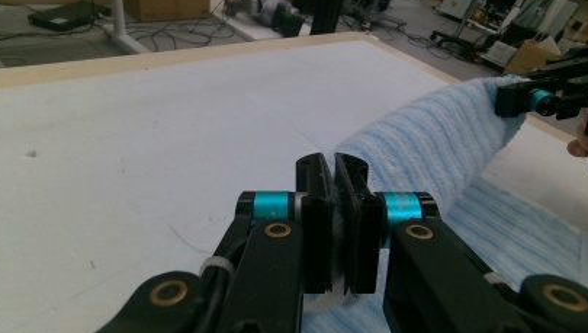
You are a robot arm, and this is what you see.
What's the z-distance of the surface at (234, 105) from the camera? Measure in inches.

That's 12.1 inches.

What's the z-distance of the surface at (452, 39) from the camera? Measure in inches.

That's 124.6 inches.

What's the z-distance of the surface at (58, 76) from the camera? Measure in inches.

That's 11.1 inches.

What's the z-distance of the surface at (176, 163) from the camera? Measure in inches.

That's 9.1 inches.

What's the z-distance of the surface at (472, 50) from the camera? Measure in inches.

That's 120.7 inches.

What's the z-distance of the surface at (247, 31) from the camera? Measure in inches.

That's 87.5 inches.

